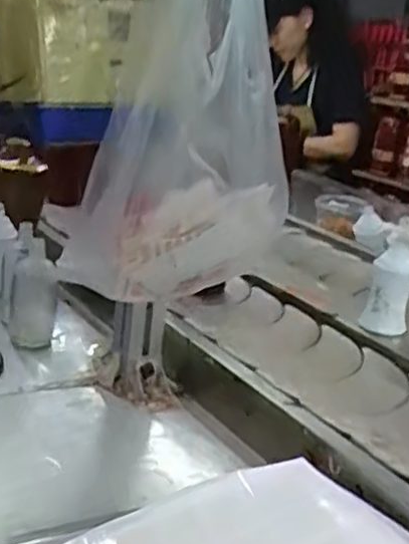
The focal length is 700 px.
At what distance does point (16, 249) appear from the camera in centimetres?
83.2

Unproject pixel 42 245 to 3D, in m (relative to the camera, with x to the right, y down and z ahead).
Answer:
(-0.181, -0.028, 0.791)

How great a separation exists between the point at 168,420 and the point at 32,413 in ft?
0.442

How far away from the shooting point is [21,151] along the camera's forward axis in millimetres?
944

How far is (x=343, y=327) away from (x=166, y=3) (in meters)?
0.470

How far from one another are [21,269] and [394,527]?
1.613 feet

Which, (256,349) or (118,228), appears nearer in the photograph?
(118,228)

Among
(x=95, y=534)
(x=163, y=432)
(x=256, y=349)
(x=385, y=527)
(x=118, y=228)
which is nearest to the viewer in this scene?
(x=95, y=534)

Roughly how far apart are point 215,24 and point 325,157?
1574mm

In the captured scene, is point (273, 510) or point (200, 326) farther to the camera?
point (200, 326)

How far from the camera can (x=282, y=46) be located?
204.8cm

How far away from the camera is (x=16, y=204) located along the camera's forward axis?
1081mm

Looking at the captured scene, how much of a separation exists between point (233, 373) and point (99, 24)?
1.147 feet

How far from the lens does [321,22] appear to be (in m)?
2.137

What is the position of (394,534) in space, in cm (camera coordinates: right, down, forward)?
(15.1, 20.8, 53.5)

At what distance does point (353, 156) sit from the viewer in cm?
215.0

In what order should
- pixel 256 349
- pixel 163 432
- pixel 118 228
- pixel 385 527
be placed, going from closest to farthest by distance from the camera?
1. pixel 385 527
2. pixel 118 228
3. pixel 163 432
4. pixel 256 349

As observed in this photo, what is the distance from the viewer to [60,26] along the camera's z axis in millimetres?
552

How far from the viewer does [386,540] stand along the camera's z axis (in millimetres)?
529

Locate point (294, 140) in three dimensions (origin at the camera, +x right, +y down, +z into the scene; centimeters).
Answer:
(23.5, -33.7, 189.5)

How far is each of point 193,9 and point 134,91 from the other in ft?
0.243

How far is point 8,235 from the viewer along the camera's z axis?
35.73 inches
